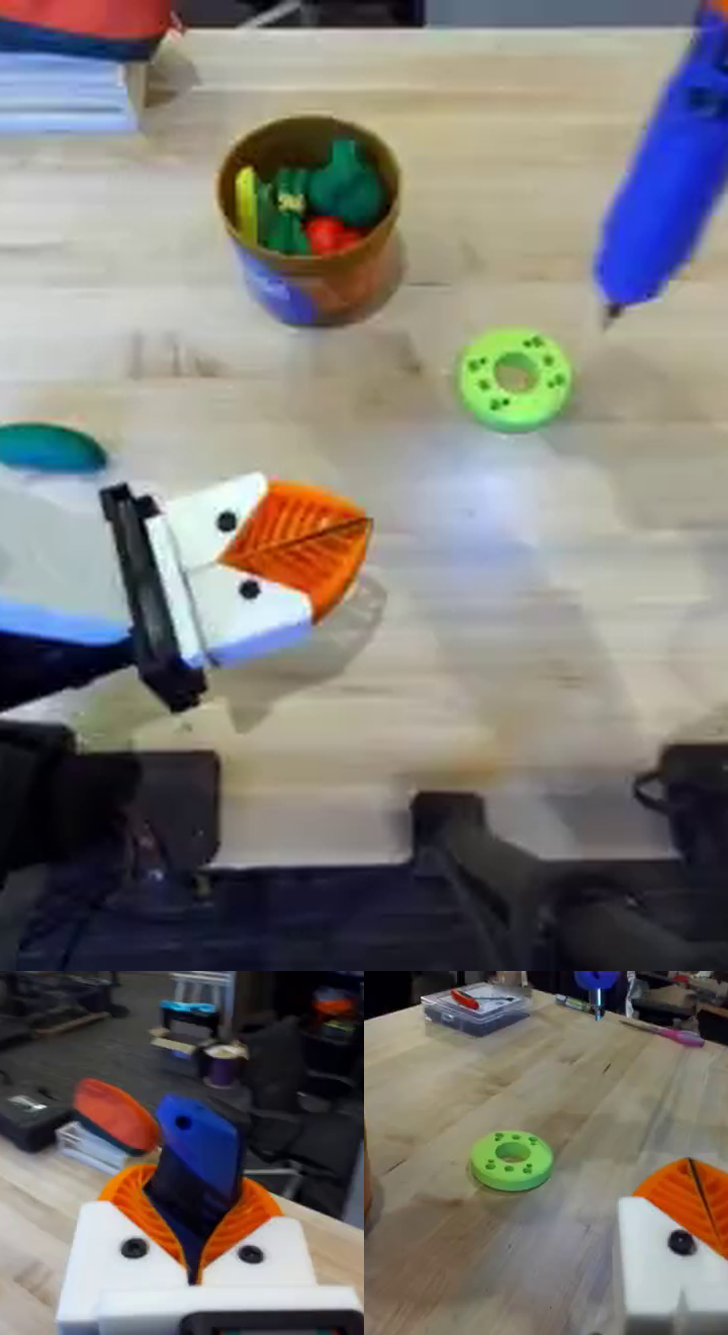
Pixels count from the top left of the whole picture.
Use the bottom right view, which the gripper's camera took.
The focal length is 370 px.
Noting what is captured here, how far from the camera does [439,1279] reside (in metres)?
0.308

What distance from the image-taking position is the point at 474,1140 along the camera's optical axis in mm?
460

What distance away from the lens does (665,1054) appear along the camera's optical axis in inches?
29.85

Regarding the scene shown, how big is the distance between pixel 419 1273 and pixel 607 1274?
15.4 centimetres

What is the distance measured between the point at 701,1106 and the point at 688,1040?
0.988ft

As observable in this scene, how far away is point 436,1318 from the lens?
0.283 meters

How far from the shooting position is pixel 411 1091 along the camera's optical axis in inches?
20.98

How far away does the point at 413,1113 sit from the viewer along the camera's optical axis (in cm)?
49.3

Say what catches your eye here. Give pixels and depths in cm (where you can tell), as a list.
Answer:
- green disc (512, 1160): 42.9 cm
- clear plastic box (476, 1007)

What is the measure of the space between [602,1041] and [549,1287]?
0.599m

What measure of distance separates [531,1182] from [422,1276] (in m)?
0.134

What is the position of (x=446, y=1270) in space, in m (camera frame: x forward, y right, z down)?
(0.314, -0.080, 0.096)

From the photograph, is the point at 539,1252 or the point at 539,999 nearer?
the point at 539,1252

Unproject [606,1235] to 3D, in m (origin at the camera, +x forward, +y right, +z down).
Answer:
(0.356, 0.059, 0.081)

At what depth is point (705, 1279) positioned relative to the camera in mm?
94

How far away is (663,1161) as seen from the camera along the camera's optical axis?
45.9cm

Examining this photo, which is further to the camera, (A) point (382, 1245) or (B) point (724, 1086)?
(B) point (724, 1086)

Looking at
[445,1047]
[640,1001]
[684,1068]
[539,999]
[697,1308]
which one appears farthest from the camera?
[640,1001]
